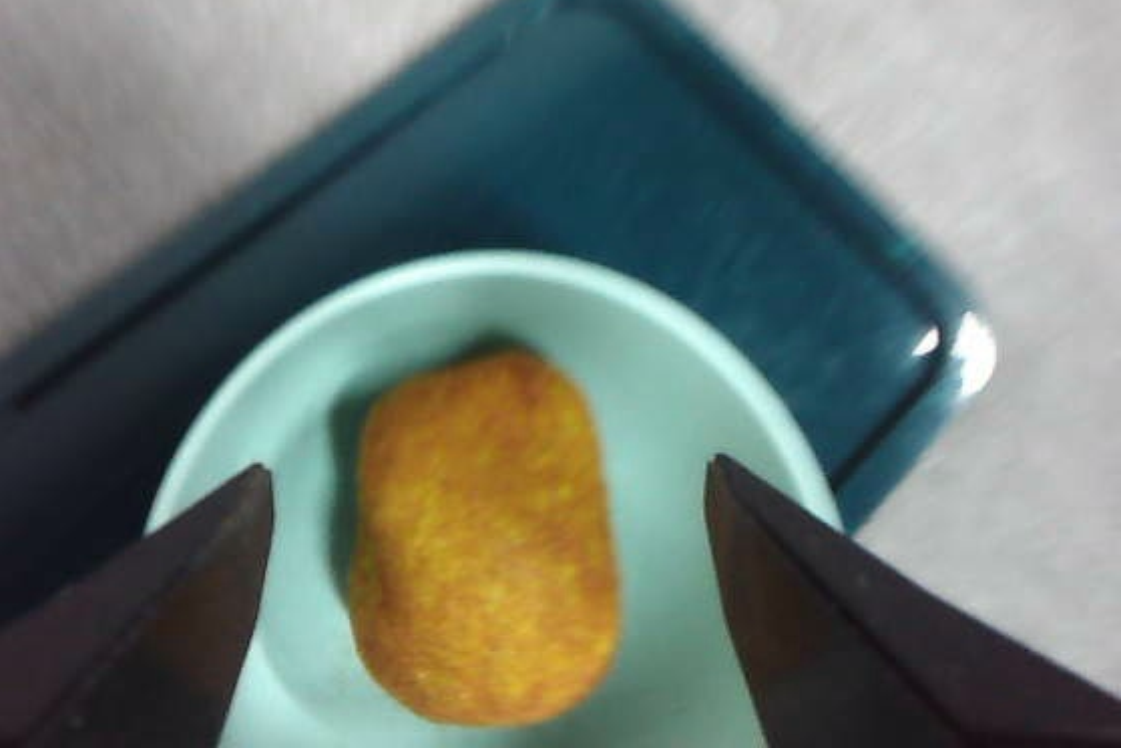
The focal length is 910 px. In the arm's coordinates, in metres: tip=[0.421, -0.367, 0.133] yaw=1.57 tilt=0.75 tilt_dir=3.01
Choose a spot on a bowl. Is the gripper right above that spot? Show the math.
Bowl: at (680, 366)
Spot straight below the gripper: (469, 527)
Gap right in the image ~ 0.043 m
Gap up in the image ~ 0.032 m
Image right, in the arm's axes = (cos(yaw), sin(yaw)) = (cos(1.57), sin(1.57)) = (0.001, 1.000)
Image up, in the arm's axes = (-sin(yaw), cos(yaw)) = (-1.000, 0.001)
Move = gap right * image right + gap up * image up = 0.043 * (0.001, 1.000) + 0.032 * (-1.000, 0.001) = (-0.032, 0.043) m
Target = tip + move = (0.421, -0.367) + (-0.032, 0.043) = (0.389, -0.324) m
Length of the move = sqrt((-0.032)**2 + 0.043**2) = 0.054 m
Lined up (within 0.02 m)? 0.054 >= 0.02, so no
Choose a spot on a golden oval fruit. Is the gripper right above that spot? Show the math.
Golden oval fruit: at (483, 539)
Spot straight below the gripper: (469, 527)
Gap right in the image ~ 0.003 m
Gap up in the image ~ -0.002 m
Image right, in the arm's axes = (cos(yaw), sin(yaw)) = (cos(1.57), sin(1.57)) = (0.001, 1.000)
Image up, in the arm's axes = (-sin(yaw), cos(yaw)) = (-1.000, 0.001)
Move = gap right * image right + gap up * image up = 0.003 * (0.001, 1.000) + (-0.002) * (-1.000, 0.001) = (0.002, 0.003) m
Target = tip + move = (0.421, -0.367) + (0.002, 0.003) = (0.423, -0.364) m
Length of the move = sqrt(0.002**2 + 0.003**2) = 0.004 m
Lined up (within 0.02 m)? 0.004 < 0.02, so yes
